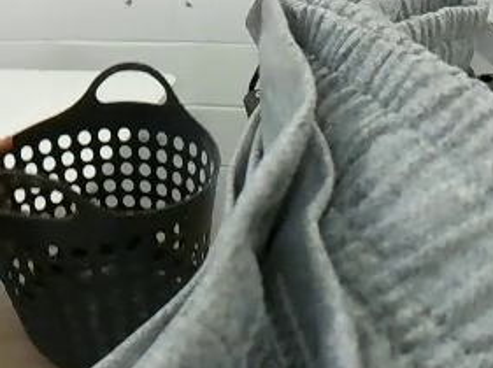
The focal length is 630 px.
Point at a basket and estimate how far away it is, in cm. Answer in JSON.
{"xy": [93, 211], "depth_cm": 47.7}
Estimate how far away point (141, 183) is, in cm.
71.1
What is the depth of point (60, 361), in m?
0.59
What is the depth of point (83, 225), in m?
0.48
